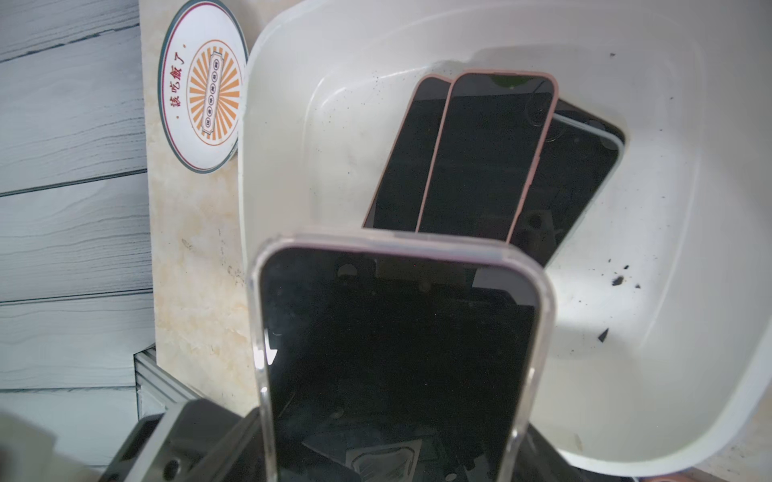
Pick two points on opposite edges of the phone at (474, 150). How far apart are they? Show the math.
Real size ≈ 7.0 cm
Edge pixels: (438, 141), (536, 166)
Apparent size = sqrt((536 - 438)^2 + (166 - 141)^2) = 101 px
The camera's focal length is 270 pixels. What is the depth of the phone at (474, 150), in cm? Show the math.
Depth = focal length * real size / apparent size = 270 * 7.0 / 101 = 18.7 cm
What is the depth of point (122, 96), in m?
0.452
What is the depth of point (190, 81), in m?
0.378
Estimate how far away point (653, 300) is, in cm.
19.2
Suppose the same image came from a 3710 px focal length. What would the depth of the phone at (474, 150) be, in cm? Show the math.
Depth = focal length * real size / apparent size = 3710 * 7.0 / 101 = 257.1 cm
